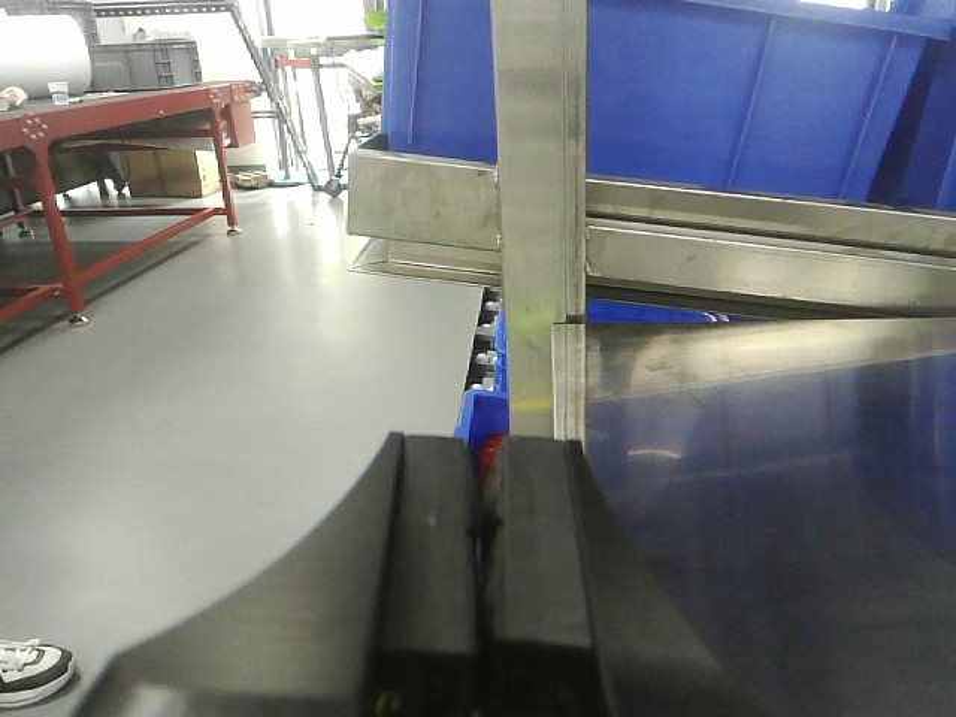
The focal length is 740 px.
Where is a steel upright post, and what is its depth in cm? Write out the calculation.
Pixel: (538, 196)
Edge pixels: (501, 218), (584, 218)
Size in the image = 584 - 501 = 83 px
Real size ≈ 6.0 cm
Depth = focal length · real size / size in the image = 740 · 6.0 / 83 = 53.5 cm
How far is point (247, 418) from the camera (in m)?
2.250
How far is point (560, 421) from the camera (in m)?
0.515
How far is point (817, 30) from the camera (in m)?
0.596
